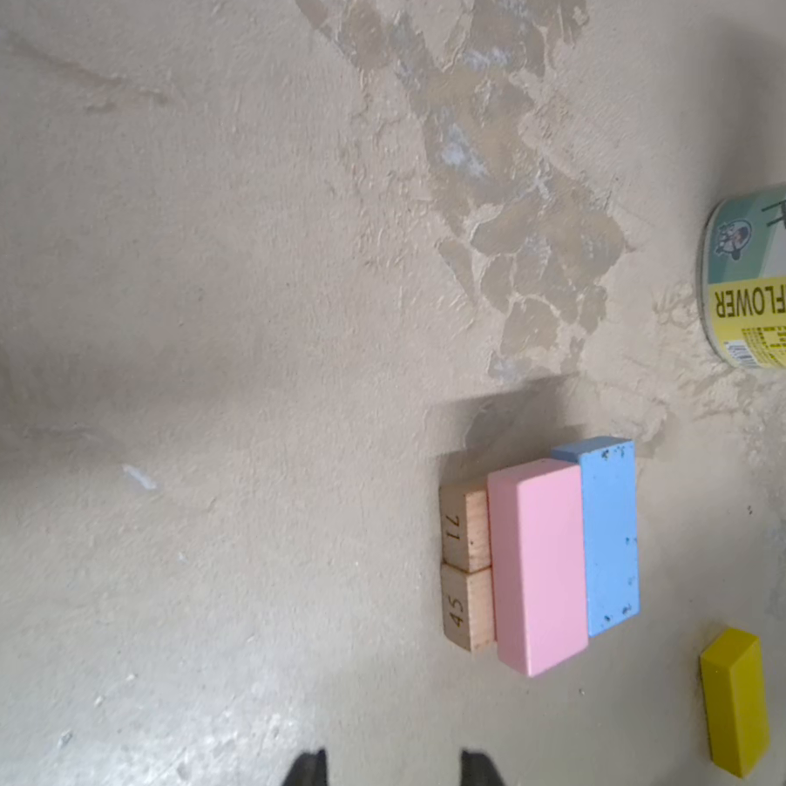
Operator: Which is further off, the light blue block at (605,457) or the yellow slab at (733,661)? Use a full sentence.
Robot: For the light blue block at (605,457) versus the yellow slab at (733,661), the deeper object is the yellow slab.
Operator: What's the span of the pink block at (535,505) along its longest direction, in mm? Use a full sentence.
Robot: From one end to the other, the pink block at (535,505) is roughly 63 millimeters.
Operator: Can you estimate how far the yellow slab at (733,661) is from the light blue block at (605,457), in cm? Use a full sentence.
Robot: The light blue block at (605,457) and the yellow slab at (733,661) sit about 16.1 centimeters from each other.
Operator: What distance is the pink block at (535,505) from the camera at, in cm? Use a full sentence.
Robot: The range from the camera to the pink block at (535,505) is 18.4 centimeters.
